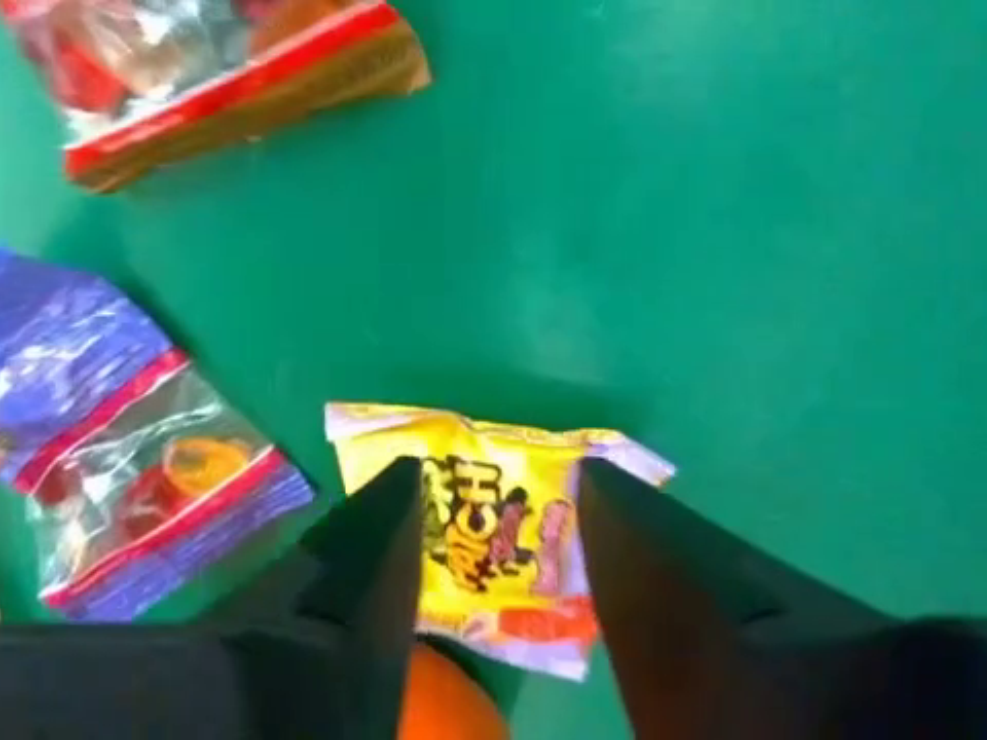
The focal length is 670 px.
Prompt: Which is more near to the fingers, the purple packet at x=97, y=453 or the yellow candy packet at x=496, y=523?
Response: the yellow candy packet

